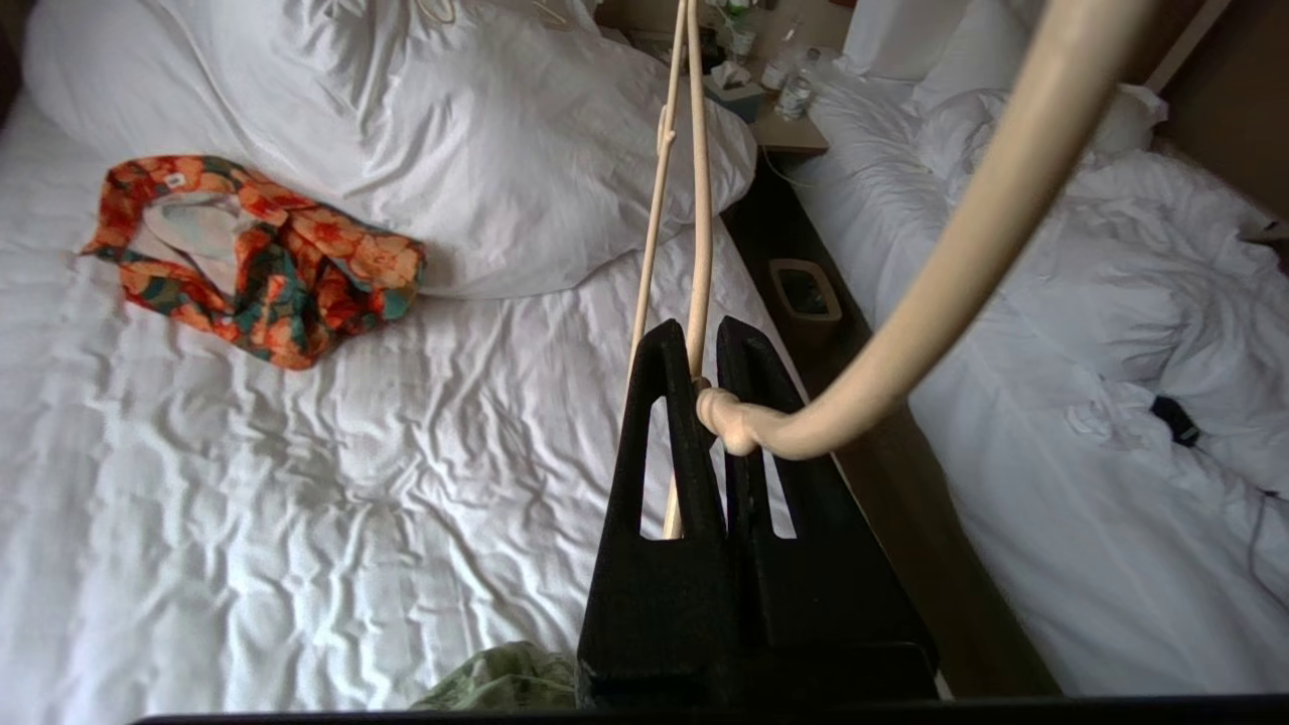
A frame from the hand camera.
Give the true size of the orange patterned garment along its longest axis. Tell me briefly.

17.2 inches or so.

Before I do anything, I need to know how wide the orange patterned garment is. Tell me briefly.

I'd say 8.7 inches.

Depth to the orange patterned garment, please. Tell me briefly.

Estimated at 33.2 inches.

